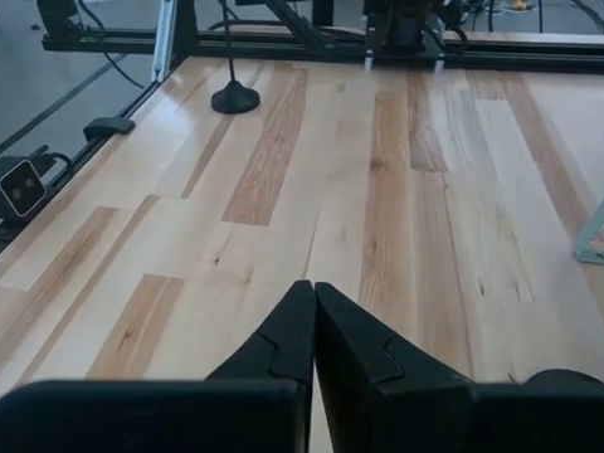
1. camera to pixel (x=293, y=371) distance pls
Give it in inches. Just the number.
2.4
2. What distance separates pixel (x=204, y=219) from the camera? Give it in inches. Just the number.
14.8
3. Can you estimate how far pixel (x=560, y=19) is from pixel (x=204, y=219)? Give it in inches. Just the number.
139.5
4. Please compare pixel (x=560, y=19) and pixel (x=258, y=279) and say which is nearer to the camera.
pixel (x=258, y=279)
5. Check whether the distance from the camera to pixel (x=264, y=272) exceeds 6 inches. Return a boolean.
true
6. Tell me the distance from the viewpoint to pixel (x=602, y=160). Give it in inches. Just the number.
17.9
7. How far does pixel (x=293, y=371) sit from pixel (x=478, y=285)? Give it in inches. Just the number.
11.8
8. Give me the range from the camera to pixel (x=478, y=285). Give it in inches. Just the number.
12.8
